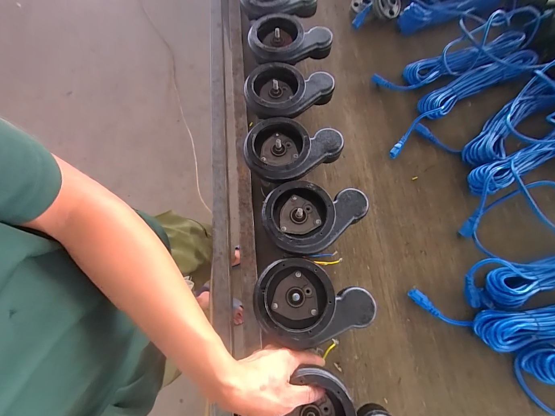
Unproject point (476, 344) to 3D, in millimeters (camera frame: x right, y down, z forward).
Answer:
(404, 277, 506)

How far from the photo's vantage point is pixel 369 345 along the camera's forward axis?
49.7cm

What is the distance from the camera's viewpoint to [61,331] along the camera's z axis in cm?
23.9

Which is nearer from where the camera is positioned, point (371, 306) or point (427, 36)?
point (371, 306)

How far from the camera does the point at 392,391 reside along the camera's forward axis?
0.47m

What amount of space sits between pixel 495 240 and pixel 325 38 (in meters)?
0.62

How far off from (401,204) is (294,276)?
0.38m

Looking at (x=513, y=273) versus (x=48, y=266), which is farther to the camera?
(x=513, y=273)

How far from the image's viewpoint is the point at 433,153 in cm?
65.7

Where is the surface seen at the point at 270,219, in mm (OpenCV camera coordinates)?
(-10, 17, 386)

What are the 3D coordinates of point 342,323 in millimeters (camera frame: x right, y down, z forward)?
(90, 160, 345)

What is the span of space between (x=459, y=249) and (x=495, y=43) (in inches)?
25.06

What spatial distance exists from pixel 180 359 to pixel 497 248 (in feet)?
2.39

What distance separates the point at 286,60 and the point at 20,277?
508 millimetres

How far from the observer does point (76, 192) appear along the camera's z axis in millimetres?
231

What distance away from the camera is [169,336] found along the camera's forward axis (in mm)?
256

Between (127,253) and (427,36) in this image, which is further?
(427,36)

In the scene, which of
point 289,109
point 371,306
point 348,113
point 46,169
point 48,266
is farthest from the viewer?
point 348,113

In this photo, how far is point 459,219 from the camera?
0.59m

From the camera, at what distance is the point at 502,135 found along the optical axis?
2.008 feet

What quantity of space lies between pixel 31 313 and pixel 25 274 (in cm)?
3.5

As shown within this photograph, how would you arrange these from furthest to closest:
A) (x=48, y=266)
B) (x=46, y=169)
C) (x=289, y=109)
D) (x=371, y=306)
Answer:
(x=289, y=109)
(x=371, y=306)
(x=48, y=266)
(x=46, y=169)

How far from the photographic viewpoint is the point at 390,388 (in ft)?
1.54
